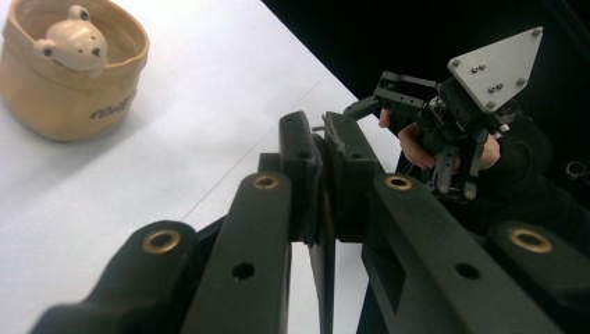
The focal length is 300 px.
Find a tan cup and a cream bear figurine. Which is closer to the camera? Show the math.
Tan cup: at (66, 103), depth ≈ 19.6 cm
Cream bear figurine: at (73, 46), depth ≈ 16.1 cm
Compare the depths: 16.1 < 19.6
Closer to the camera: cream bear figurine
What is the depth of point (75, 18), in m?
0.163
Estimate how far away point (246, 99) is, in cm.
37.7
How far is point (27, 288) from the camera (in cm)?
17.6
